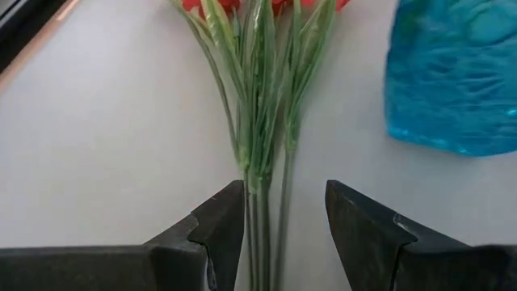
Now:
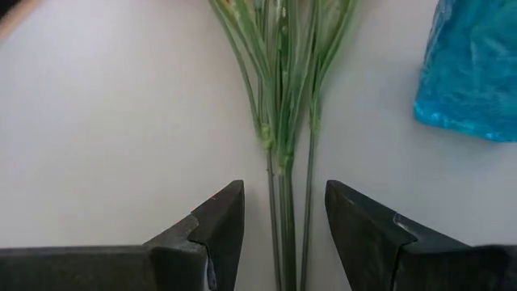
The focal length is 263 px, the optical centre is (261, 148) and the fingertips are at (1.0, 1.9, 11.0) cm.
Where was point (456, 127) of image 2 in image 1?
[427, 143]
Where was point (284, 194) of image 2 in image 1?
[260, 208]
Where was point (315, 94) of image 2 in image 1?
[290, 116]
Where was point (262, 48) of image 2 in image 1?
[239, 74]
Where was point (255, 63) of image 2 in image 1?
[233, 87]
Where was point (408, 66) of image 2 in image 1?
[377, 90]
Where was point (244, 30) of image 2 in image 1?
[223, 58]
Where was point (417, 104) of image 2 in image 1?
[387, 122]
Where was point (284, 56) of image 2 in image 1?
[260, 82]
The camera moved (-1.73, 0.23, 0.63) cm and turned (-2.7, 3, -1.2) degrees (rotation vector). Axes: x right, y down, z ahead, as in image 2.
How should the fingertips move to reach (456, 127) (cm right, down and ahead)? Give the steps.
In image 1: (427, 143)
Lens distortion: small
With the camera's turn undone = (427, 143) rotated by (2.7, -3, 1.2) degrees = (409, 134)
Disparity in x = 409 − 456 = -47 px
Pixels from centre = 409 − 261 = 148 px
Depth = (focal length × move right − pixels from centre × move ahead) ÷ disparity = (263 × (-1.73) − 148 × 0.63) ÷ (-47) = (-454.99 − 93.24) ÷ (-47) = -548.23 ÷ (-47) = 11.7 cm
Right of the camera = (x − centre x) × depth ÷ focal length = (456 − 261) × 11.7 ÷ 263 = 8.7 cm
Down from the camera = (y − centre y) × depth ÷ focal length = (127 − 148) × 11.7 ÷ 263 = -0.9 cm
From the fingertips = (right, down, depth) − fingertips = (8.7, -0.9, 11.7) − (1.0, 1.9, 11.0) = (7.7, -2.8, 0.7) cm
Between the fingers? no
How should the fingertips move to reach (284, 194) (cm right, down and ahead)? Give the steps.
In image 1: (260, 208)
Lens distortion: small
With the camera's turn undone = (260, 208) rotated by (2.7, -3, 1.2) degrees = (245, 195)
Disparity in x = 245 − 284 = -39 px
Pixels from centre = 245 − 261 = -16 px
Depth = (focal length × move right − pixels from centre × move ahead) ÷ disparity = (263 × (-1.73) − (-16) × 0.63) ÷ (-39) = (-454.99 − (-10.08)) ÷ (-39) = -444.91 ÷ (-39) = 11.4 cm
Right of the camera = (x − centre x) × depth ÷ focal length = (284 − 261) × 11.4 ÷ 263 = 1.0 cm
Down from the camera = (y − centre y) × depth ÷ focal length = (194 − 148) × 11.4 ÷ 263 = 2.0 cm
From the fingertips = (right, down, depth) − fingertips = (1.0, 2.0, 11.4) − (1.0, 1.9, 11.0) = (0.0, 0.1, 0.4) cm
Between the fingers? yes
